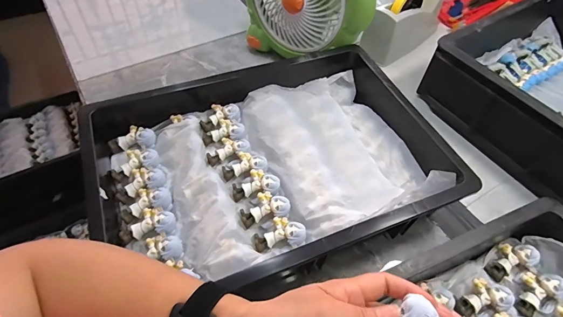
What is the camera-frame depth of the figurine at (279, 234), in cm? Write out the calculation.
Opposite edges: (252, 237), (305, 229)
Real size across the view ≈ 6.6 cm
Size in pixels = √((305 - 252)² + (237 - 229)²) = 54 px
Focal length ≈ 330 px
Depth = focal length × real size / size in pixels = 330 × 6.6 / 54 = 40.3 cm
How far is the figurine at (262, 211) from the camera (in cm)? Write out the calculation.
Opposite edges: (240, 217), (289, 201)
Real size across the view ≈ 6.7 cm
Size in pixels = √((289 - 240)² + (217 - 201)²) = 52 px
Depth = focal length × real size / size in pixels = 330 × 6.7 / 52 = 42.5 cm
